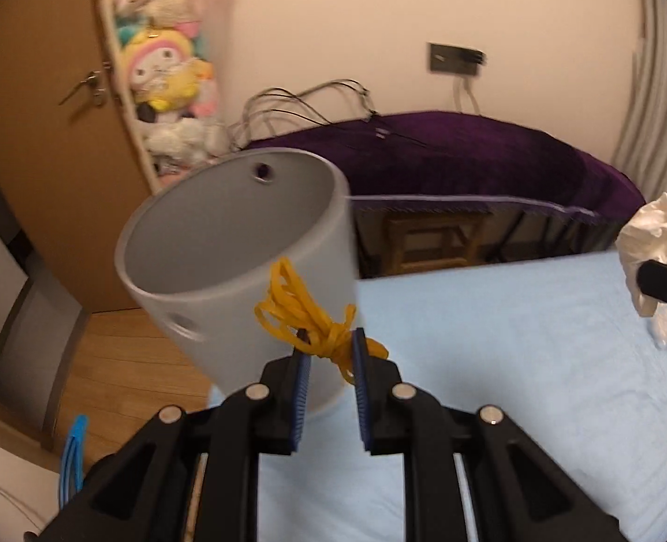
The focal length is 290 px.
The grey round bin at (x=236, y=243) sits 39.1 centimeters from the camera.
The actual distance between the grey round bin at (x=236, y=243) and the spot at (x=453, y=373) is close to 37.8 centimeters.
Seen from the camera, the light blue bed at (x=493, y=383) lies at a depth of 37.2 centimeters.
